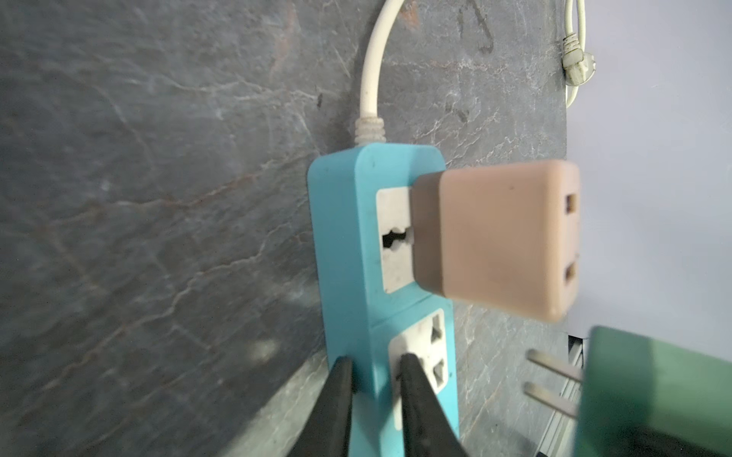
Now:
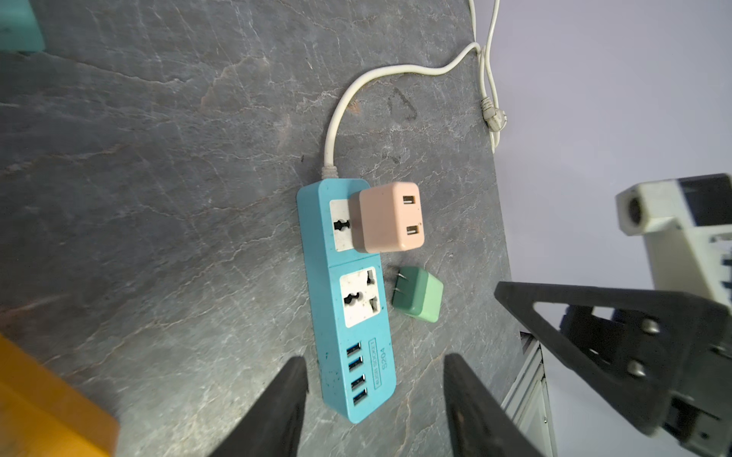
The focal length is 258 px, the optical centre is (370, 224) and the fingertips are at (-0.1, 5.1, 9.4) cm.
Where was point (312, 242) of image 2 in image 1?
[337, 270]
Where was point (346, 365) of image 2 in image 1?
out of view
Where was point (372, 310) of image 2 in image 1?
[436, 384]
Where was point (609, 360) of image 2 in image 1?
out of view
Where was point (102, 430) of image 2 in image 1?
out of view
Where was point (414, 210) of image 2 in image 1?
[573, 227]
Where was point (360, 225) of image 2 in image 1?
[437, 244]
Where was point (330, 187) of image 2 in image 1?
[378, 161]
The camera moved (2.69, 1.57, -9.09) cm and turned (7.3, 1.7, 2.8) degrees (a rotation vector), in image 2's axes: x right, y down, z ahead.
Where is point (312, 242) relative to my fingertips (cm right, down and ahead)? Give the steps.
In image 1: (337, 270)
Lens distortion: small
With the camera's turn undone = (337, 270) rotated by (-7.3, -1.7, -2.8) degrees = (331, 307)
Parallax in y = 307 - 242 = 65 px
Pixels from centre = 307 - 224 = 83 px
Depth = (focal length × move down - pixels from centre × move ahead) / parallax = (258 × 1.57 - 83 × (-9.09)) / 65 = (405.06 - (-754.47)) / 65 = 1159.53 / 65 = 17.8 cm
Right of the camera = (x - centre x) × depth / focal length = (312 - 370) × 17.8 / 258 = -4.0 cm
Down from the camera = (y - centre y) × depth / focal length = (242 - 224) × 17.8 / 258 = 1.2 cm
Offset = (right, down, depth) - fingertips = (-4.0, 1.2, 17.8) - (-0.1, 5.1, 9.4) = (-3.9, -3.9, 8.4) cm
Is that point where the fingertips would close? no
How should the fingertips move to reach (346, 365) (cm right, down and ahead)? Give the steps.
In image 1: out of view, so can't triangulate
Depth ≈ 17.3 cm
Right of the camera ≈ -1.6 cm
Down from the camera ≈ 8.9 cm
Offset = (right, down, depth) - fingertips = (-1.6, 8.9, 17.3) - (-0.1, 5.1, 9.4) = (-1.5, 3.8, 7.9) cm
Is that point where the fingertips would close? no
